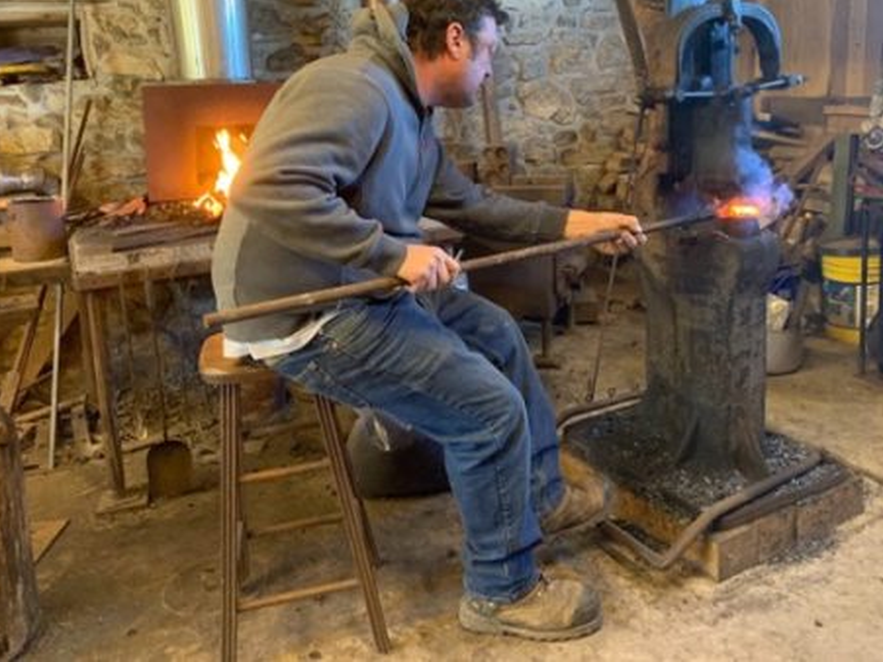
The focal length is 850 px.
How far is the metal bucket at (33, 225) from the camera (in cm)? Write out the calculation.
Opposite edges: (37, 196), (37, 262)
Physical span ≈ 22.0 cm
Span in the image = 262 - 196 = 66 px
Distance from the camera = focal length * physical span / span in the image = 850 * 22.0 / 66 = 283.3 cm
